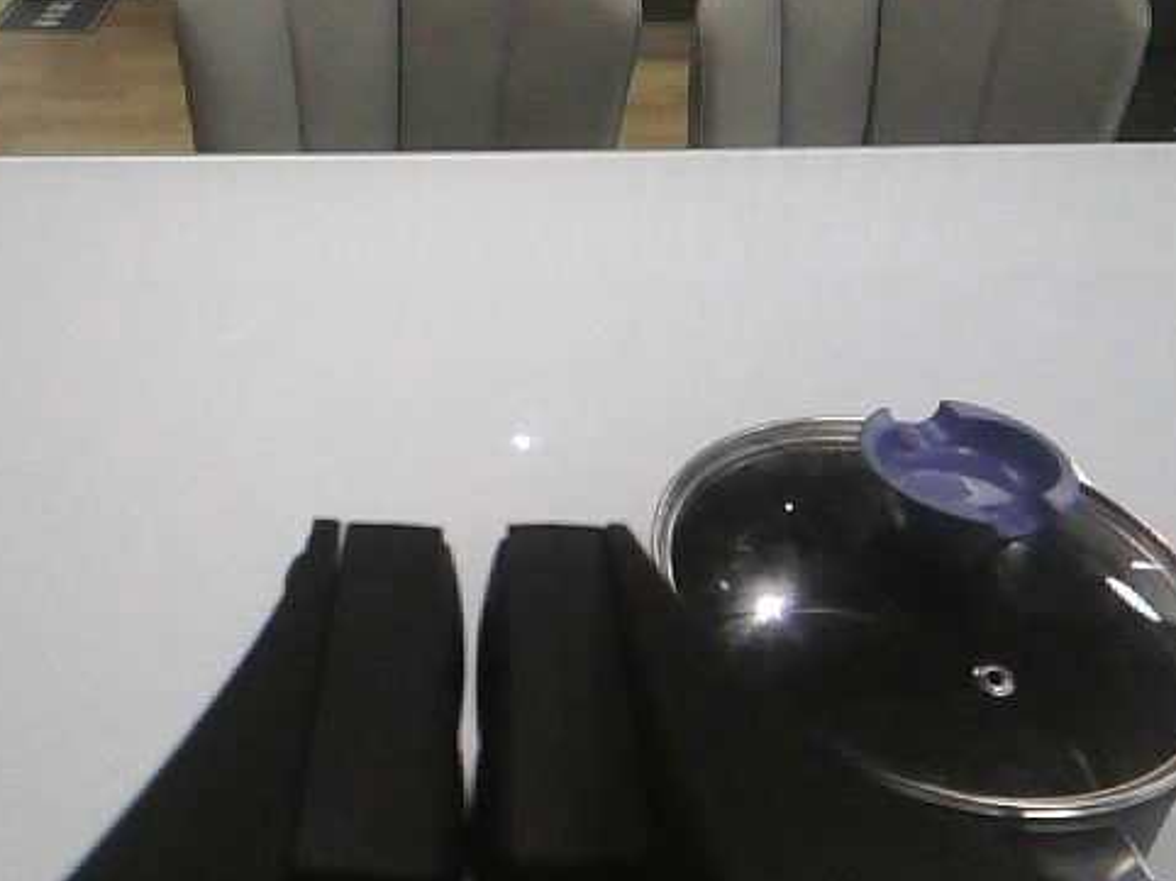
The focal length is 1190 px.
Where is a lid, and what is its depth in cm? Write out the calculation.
Position in the image: (1038, 677)
Edge pixels: (752, 430), (1174, 792)
Span in pixels = √((1174 − 752)² + (792 − 430)²) = 556 px
True span ≈ 17.1 cm
Depth = focal length × true span ÷ span in pixels = 1190 × 17.1 ÷ 556 = 36.6 cm
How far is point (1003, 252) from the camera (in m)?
0.772
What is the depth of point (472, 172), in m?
0.859
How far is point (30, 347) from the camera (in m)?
0.643
